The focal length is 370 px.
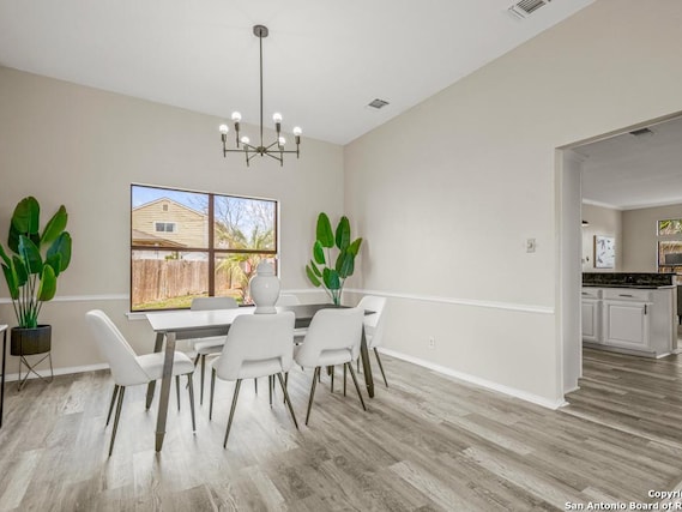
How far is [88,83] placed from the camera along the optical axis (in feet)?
13.1

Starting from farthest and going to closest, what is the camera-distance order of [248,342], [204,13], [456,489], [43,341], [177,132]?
[177,132], [43,341], [204,13], [248,342], [456,489]

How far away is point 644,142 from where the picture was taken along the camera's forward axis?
174 inches

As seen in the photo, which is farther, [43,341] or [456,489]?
[43,341]

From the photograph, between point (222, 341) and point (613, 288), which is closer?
point (222, 341)

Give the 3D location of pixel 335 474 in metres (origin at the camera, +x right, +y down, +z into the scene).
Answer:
(-0.03, 1.23, 2.08)

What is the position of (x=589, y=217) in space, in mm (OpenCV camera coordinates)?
(5474, -844, 8088)

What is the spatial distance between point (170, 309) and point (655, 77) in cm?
506

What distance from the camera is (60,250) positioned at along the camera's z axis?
3.63 m

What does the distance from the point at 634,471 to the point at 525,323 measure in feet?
4.38

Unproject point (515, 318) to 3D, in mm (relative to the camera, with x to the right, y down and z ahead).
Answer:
(1591, 567, 3338)

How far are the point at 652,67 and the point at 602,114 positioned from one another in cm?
37

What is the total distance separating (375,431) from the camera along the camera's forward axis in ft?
8.55

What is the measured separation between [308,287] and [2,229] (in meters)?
3.51

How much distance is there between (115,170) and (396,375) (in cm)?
387

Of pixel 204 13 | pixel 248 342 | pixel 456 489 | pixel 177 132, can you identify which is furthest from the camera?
pixel 177 132

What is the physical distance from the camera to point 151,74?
381 cm

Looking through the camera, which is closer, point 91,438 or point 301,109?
point 91,438

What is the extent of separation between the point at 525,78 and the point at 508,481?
3.17 metres

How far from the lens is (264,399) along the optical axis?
10.5 ft

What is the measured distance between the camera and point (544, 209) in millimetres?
3111

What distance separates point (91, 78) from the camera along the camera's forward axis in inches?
154

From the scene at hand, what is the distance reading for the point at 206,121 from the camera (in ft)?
15.6
